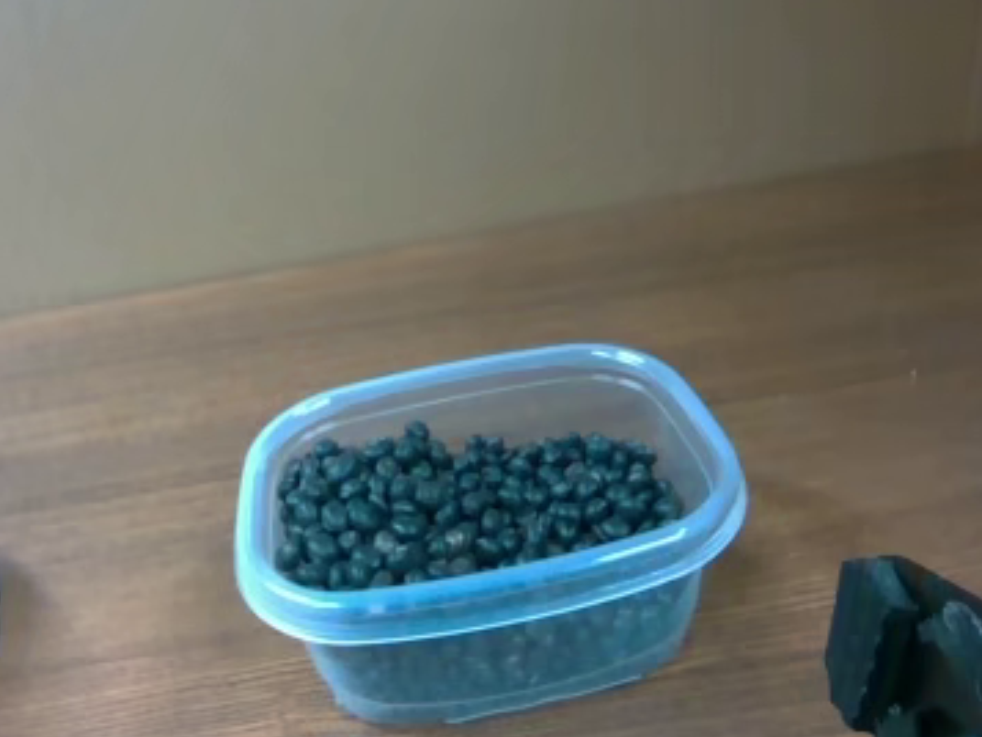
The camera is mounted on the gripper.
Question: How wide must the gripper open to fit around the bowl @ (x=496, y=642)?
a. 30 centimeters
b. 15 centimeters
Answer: b.

